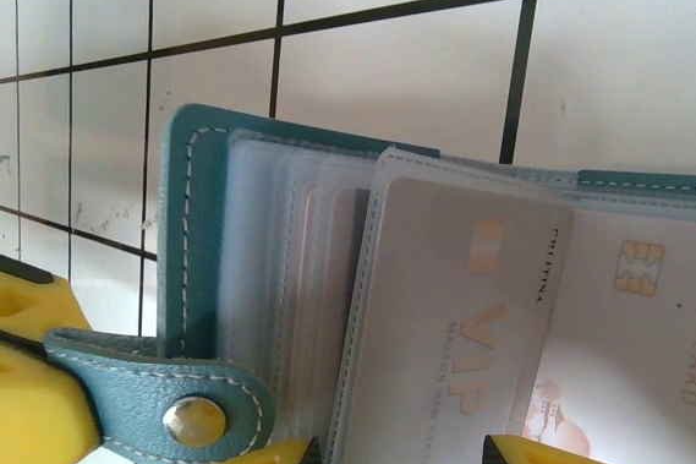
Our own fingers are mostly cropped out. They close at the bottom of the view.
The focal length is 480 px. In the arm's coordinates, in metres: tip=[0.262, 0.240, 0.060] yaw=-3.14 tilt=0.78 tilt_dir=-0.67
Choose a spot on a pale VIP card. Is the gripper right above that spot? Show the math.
Pale VIP card: pixel (662, 340)
Where the gripper would land: (410, 458)
Error right in the picture ≈ 0.037 m
Error up in the picture ≈ 0.020 m
Picture right, in the arm's axes = (cos(yaw), sin(yaw)) = (cos(-3.14), sin(-3.14)) = (-1.000, -0.002)
Picture up, in the arm's axes = (-sin(yaw), cos(yaw)) = (0.002, -1.000)
Move = error right × picture right + error up × picture up = 0.037 × (-1.000, -0.002) + 0.020 × (0.002, -1.000) = (-0.037, -0.020) m
Goal = tip + move = (0.262, 0.240) + (-0.037, -0.020) = (0.225, 0.220) m
Distance to move = √((-0.037)² + (-0.020)²) = 0.042 m
Lined up (within 0.02 m)? 0.042 ≥ 0.02, so no
